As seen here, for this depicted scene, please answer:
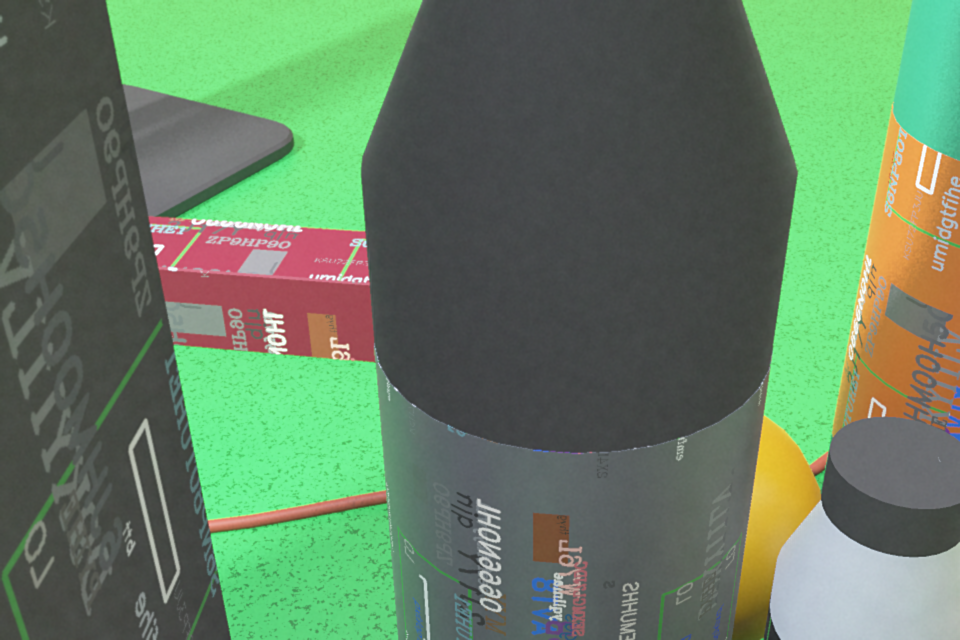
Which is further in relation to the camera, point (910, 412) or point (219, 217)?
point (219, 217)

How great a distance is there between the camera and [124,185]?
5.55 inches

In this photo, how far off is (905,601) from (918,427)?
0.122ft

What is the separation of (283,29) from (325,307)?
447mm

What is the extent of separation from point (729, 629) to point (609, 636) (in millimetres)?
40

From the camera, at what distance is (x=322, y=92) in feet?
2.423

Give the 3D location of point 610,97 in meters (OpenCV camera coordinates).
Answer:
(0.019, -0.032, 0.165)

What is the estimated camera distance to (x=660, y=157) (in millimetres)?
167

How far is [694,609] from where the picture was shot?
0.218 m

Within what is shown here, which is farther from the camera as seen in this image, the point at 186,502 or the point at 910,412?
the point at 910,412

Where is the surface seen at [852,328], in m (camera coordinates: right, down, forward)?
(0.113, 0.003, 0.344)

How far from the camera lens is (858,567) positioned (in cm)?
23.7

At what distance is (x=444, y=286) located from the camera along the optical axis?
0.180 metres

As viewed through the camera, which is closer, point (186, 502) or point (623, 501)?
point (186, 502)

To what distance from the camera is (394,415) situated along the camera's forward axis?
0.208m

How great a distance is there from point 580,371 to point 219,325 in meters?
0.325

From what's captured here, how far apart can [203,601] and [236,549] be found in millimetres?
213

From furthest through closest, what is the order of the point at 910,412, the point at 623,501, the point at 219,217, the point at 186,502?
the point at 219,217 → the point at 910,412 → the point at 623,501 → the point at 186,502

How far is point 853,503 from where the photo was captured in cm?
23.2

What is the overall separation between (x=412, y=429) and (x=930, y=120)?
165mm

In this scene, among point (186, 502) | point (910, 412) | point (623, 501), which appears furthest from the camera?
point (910, 412)

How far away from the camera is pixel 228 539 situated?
388 millimetres

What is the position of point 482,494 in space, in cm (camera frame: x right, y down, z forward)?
(0.0, 3.0, 19.8)
